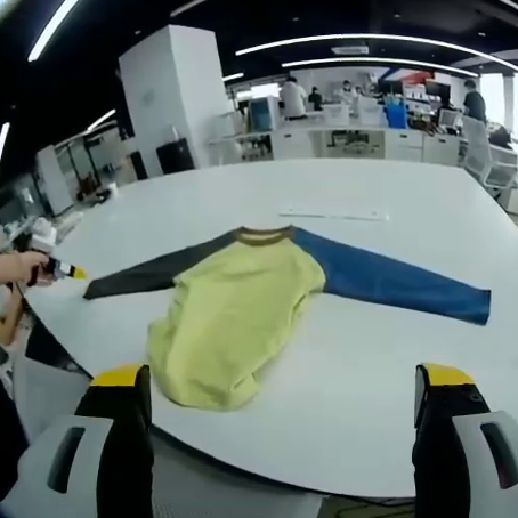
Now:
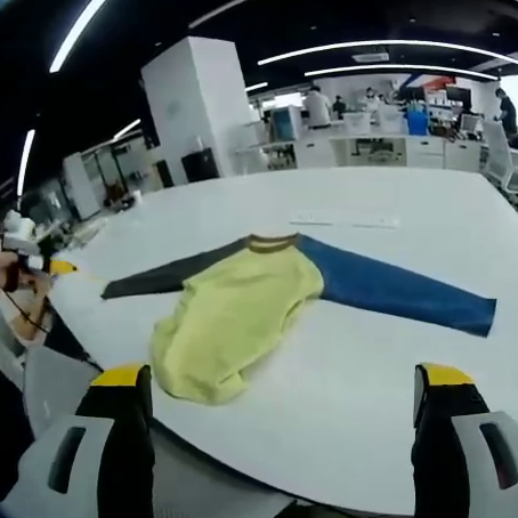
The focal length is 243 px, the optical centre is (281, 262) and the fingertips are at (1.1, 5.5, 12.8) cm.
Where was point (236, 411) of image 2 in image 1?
[248, 415]
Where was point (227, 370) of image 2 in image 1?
[239, 372]
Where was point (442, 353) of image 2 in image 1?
[441, 344]
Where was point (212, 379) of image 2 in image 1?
[223, 383]
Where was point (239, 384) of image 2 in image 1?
[252, 387]
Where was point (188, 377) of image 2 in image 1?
[194, 382]
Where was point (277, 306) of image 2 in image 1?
[281, 301]
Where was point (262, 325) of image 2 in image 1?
[268, 323]
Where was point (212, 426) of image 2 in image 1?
[227, 432]
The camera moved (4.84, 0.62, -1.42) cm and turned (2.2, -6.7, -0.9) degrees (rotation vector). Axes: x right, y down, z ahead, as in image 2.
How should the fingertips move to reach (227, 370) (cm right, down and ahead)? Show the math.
Same point in image 1: (239, 372)
Lens distortion: significant, but it mostly cancels in the depth
Corrected for the turn = (239, 372) rotated by (-2.2, 6.7, 0.9) degrees = (266, 381)
Parallax in x = 266 - 227 = 39 px
Pixels from centre = 266 - 281 = -15 px
Depth = (focal length × move right - pixels from centre × move ahead) / parallax = (243 × 4.84 - (-15) × (-1.42)) / 39 = (1176.12 - 21.3) / 39 = 1154.82 / 39 = 29.6 cm
Right of the camera ≈ -7.3 cm
Down from the camera ≈ 14.4 cm
Offset = (right, down, depth) - fingertips = (-7.3, 14.4, 29.6) - (1.1, 5.5, 12.8) = (-8.4, 8.9, 16.8) cm
Between the fingers? no
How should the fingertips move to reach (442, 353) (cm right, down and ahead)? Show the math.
Same point in image 1: (441, 344)
Lens distortion: too large to triangulate
Estimated depth ≈ 26.2 cm
Right of the camera ≈ 21.9 cm
Down from the camera ≈ 12.4 cm
Offset = (right, down, depth) - fingertips = (21.9, 12.4, 26.2) - (1.1, 5.5, 12.8) = (20.8, 6.9, 13.4) cm
Between the fingers? no
